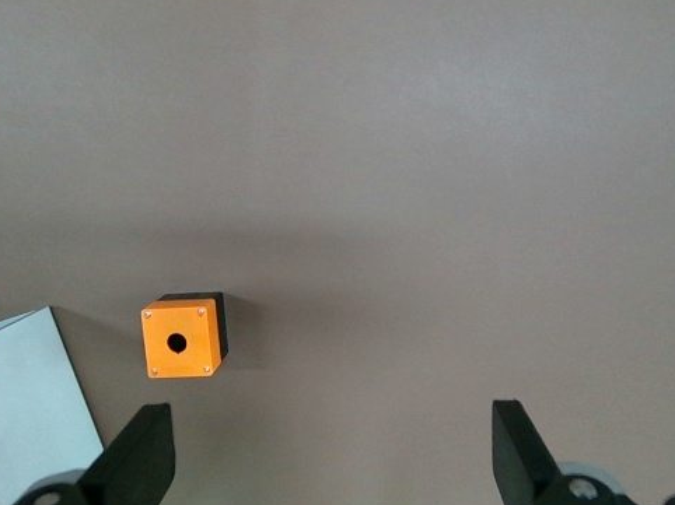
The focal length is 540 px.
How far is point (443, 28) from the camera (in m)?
0.59
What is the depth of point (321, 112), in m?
0.61
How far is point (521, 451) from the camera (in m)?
0.12
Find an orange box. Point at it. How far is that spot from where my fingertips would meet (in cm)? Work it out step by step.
Where the fingertips would meet: at (333, 409), depth: about 16.4 cm
Orange box: at (184, 325), depth: about 58.1 cm
Forward = object depth - fingertip depth = 58.1 - 16.4 = 41.7 cm
Right of the fingertips: about -18.8 cm
Down from the fingertips: about 6.2 cm
Distance = sqrt(forward^2 + right^2 + down^2) = sqrt(41.7^2 + (-18.8)^2 + 6.2^2) = 46.2 cm
